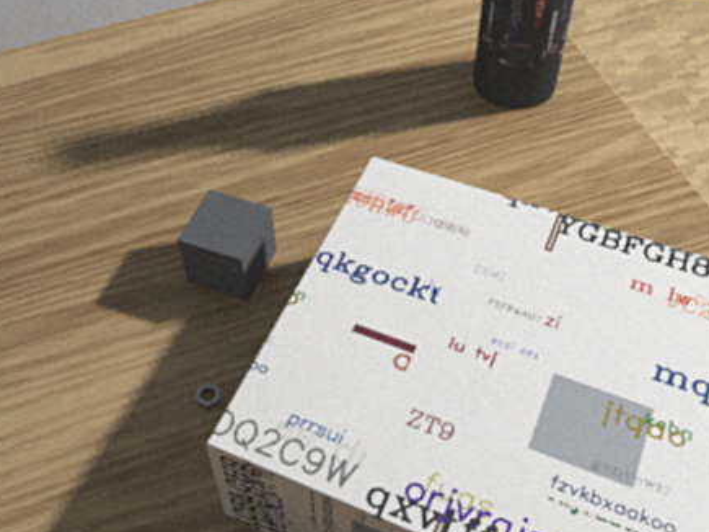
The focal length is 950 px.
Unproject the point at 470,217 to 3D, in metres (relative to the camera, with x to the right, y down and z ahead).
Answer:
(0.062, -0.026, 0.513)

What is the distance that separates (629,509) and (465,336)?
0.107 m

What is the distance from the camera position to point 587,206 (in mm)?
622

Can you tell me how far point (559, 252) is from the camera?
19.62 inches

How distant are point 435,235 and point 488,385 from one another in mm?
92

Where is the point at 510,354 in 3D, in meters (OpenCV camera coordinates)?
(0.075, 0.042, 0.461)

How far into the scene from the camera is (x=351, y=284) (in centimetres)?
48.6

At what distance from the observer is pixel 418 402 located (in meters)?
0.446

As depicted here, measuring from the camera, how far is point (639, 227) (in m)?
0.611

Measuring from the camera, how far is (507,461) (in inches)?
16.86

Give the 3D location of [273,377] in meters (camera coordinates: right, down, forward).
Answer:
(-0.039, 0.053, 0.454)

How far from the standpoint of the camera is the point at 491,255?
49.7 centimetres

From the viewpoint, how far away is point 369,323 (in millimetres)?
472

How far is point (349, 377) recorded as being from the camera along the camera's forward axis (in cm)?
45.4
